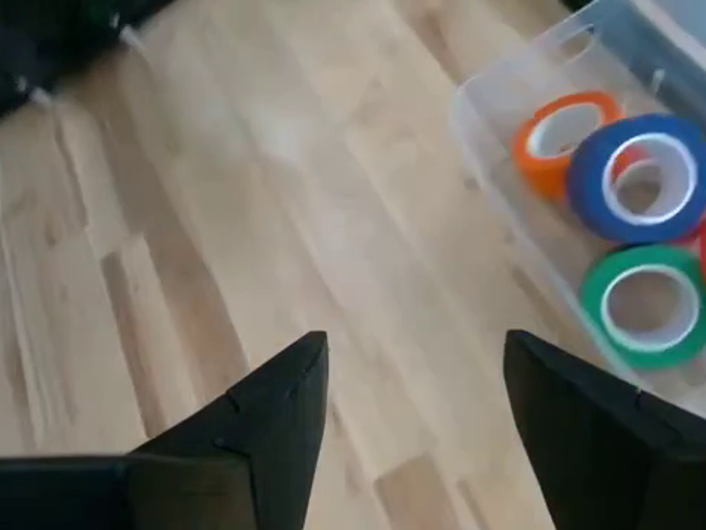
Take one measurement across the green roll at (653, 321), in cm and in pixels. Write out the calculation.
True size ~ 6.2 cm
Opposite edges: (628, 249), (669, 366)
Size in pixels = sqrt((669 - 628)**2 + (366 - 249)**2) = 124 px
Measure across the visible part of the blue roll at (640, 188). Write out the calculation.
True size ~ 6.1 cm
Opposite edges: (640, 116), (640, 243)
Size in pixels = 243 - 116 = 127 px
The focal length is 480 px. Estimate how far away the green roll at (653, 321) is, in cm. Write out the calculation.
Distance from the camera = focal length * true size / size in pixels = 480 * 6.2 / 124 = 24.0 cm
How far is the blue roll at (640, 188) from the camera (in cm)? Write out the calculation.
Distance from the camera = focal length * true size / size in pixels = 480 * 6.1 / 127 = 23.1 cm
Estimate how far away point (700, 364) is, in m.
0.251
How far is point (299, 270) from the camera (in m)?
0.336
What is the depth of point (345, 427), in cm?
29.3
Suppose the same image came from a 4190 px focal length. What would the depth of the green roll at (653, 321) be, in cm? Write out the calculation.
Distance from the camera = focal length * true size / size in pixels = 4190 * 6.2 / 124 = 209.5 cm
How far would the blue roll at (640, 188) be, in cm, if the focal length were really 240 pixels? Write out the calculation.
Distance from the camera = focal length * true size / size in pixels = 240 * 6.1 / 127 = 11.5 cm
